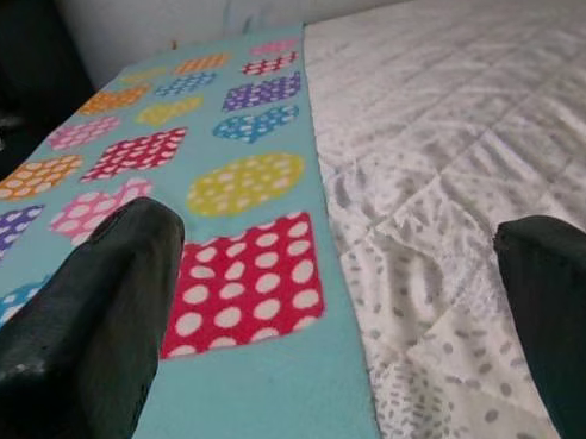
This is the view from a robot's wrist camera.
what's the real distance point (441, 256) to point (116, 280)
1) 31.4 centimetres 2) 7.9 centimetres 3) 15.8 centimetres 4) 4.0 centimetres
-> 1
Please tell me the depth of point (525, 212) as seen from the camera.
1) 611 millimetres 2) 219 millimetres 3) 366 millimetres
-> 3
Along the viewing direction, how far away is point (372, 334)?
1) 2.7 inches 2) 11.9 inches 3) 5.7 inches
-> 2
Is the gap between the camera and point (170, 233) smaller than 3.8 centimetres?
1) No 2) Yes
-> 1
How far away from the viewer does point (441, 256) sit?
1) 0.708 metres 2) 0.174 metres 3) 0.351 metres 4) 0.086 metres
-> 3
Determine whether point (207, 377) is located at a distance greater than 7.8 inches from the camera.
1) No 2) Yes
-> 2
